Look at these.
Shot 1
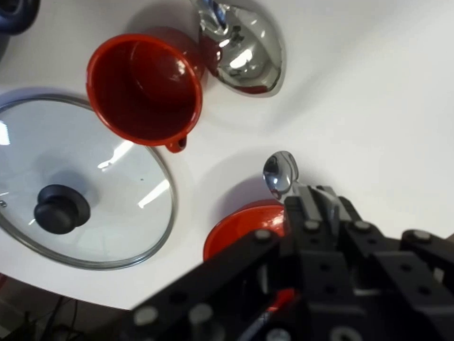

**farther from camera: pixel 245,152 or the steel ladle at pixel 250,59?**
pixel 245,152

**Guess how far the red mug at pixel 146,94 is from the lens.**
about 0.357 metres

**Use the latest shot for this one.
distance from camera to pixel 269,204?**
about 0.364 metres

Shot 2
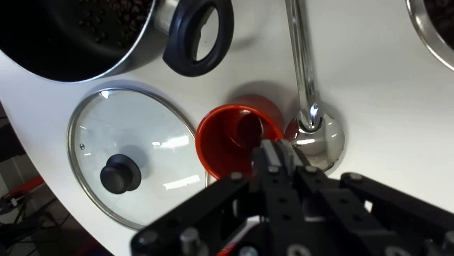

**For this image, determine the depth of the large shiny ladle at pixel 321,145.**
about 0.312 metres

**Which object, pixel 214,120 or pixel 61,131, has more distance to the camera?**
pixel 61,131

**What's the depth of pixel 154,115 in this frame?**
about 0.374 metres

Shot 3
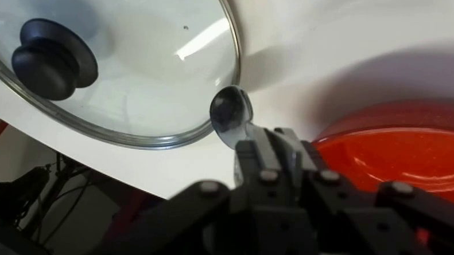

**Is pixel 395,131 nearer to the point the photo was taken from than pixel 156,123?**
yes

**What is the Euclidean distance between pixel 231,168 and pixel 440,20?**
about 0.218 metres

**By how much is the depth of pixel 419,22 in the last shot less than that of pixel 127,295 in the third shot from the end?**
0.308 metres

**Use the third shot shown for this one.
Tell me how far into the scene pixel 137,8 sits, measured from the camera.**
about 0.273 metres

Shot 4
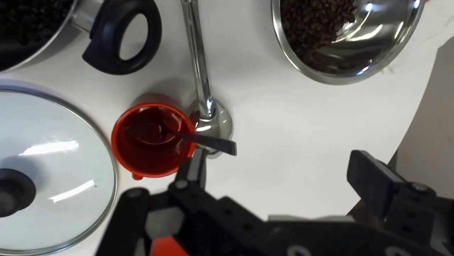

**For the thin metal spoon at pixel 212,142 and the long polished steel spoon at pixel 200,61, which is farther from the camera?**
the long polished steel spoon

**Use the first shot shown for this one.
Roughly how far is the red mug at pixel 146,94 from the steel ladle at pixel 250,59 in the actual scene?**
about 0.111 metres

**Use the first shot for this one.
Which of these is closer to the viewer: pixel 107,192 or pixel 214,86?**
pixel 214,86

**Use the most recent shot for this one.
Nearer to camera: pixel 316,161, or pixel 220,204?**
pixel 220,204

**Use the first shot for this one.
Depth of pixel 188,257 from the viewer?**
about 0.488 metres

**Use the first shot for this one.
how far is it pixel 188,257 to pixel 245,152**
about 0.187 metres

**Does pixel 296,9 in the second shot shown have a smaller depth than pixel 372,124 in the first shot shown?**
yes

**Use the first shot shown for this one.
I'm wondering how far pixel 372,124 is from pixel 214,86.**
about 0.172 metres

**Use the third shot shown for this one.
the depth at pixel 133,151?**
about 0.419 metres

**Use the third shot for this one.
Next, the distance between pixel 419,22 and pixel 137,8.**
about 0.169 metres

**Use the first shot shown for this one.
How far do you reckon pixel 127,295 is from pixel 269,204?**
about 0.305 metres

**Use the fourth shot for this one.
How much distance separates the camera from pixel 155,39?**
about 0.229 metres

